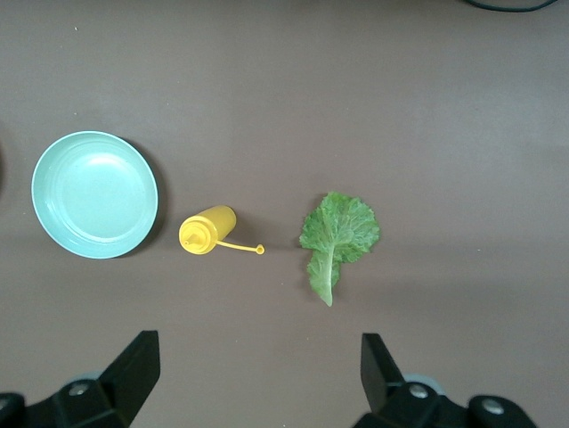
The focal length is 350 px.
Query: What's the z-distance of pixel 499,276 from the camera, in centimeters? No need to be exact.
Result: Around 56 cm.
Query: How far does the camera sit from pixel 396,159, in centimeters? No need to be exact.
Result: It's roughly 54 cm from the lens.
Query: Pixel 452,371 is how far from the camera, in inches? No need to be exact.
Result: I'd say 23 in.
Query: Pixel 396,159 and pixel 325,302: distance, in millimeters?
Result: Best guess: 259 mm.
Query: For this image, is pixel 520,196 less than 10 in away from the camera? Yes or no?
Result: No
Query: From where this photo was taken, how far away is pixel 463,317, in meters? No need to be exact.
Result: I'd estimate 0.57 m.
